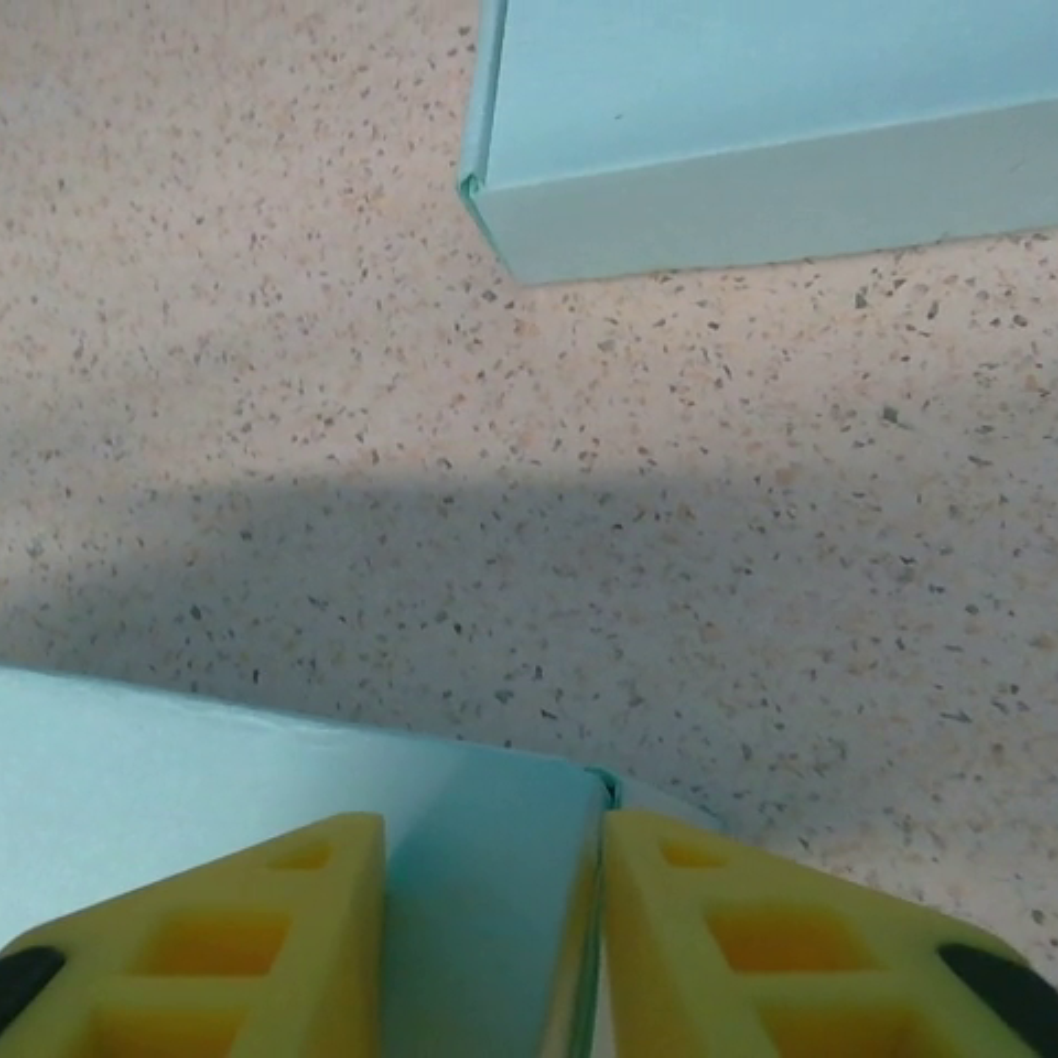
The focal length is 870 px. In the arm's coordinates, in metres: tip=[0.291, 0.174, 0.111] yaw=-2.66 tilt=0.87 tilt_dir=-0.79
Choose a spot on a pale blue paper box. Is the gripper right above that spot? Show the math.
Pale blue paper box: at (646, 133)
Where the gripper would land: (494, 858)
Gap right in the picture ~ 0.017 m
Gap up in the picture ~ 0.154 m
Picture right, in the arm's axes = (cos(yaw), sin(yaw)) = (cos(-2.66), sin(-2.66)) = (-0.886, -0.463)
Picture up, in the arm's axes = (-sin(yaw), cos(yaw)) = (0.463, -0.886)
Move = gap right * picture right + gap up * picture up = 0.017 * (-0.886, -0.463) + 0.154 * (0.463, -0.886) = (0.056, -0.144) m
Goal = tip + move = (0.291, 0.174) + (0.056, -0.144) = (0.347, 0.030) m
Length of the move = sqrt(0.056**2 + (-0.144)**2) = 0.155 m
Lined up (within 0.02 m)? 0.155 >= 0.02, so no
